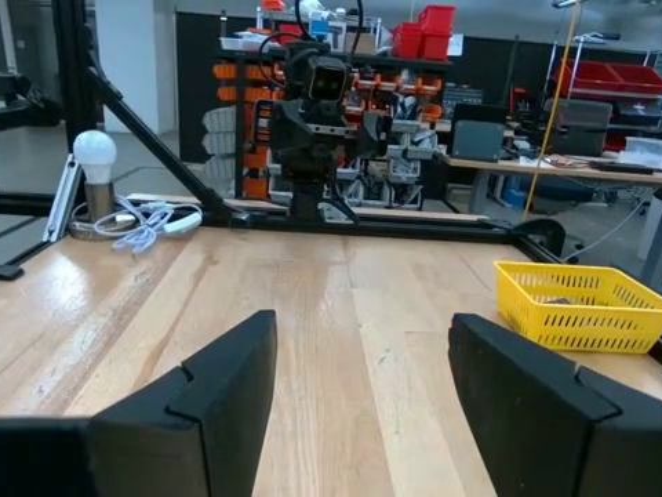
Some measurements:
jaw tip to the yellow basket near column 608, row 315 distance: 41.7cm.
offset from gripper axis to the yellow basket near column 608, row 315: 26.9cm right, then 15.1cm down.
